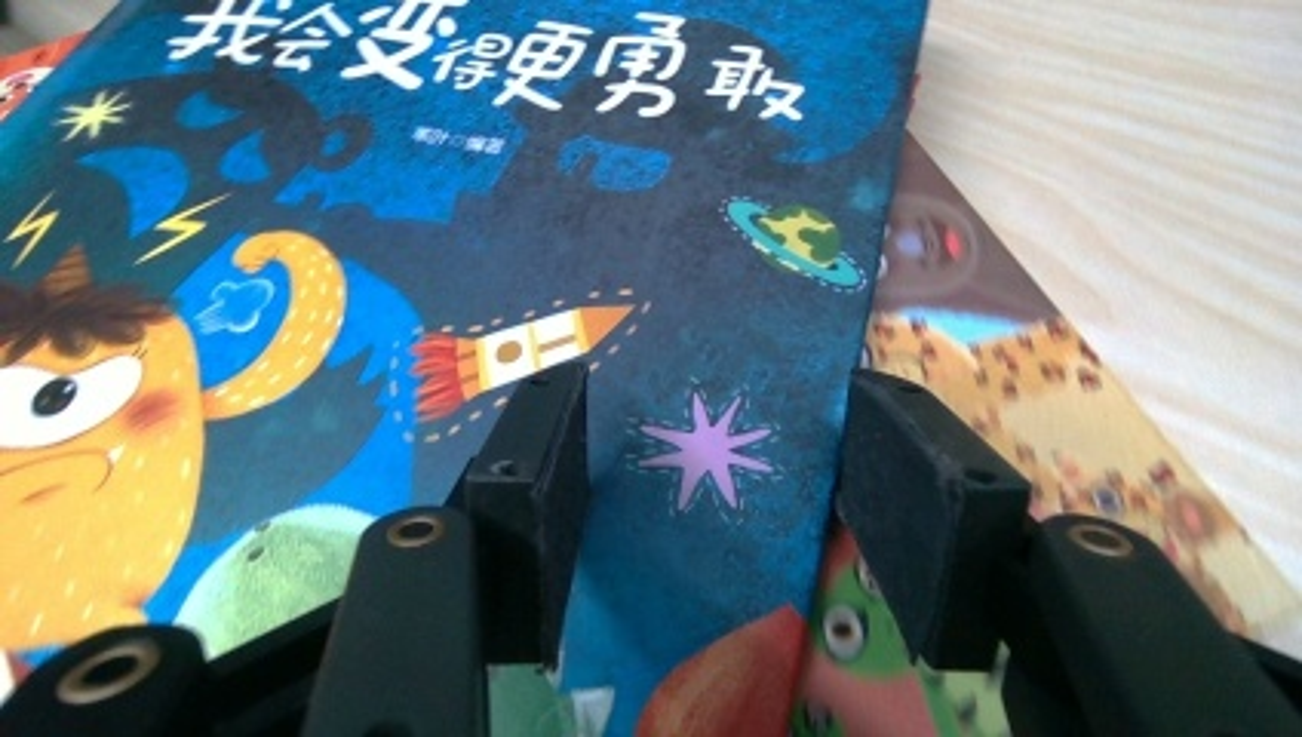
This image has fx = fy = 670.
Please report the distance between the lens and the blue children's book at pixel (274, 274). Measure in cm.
13.2
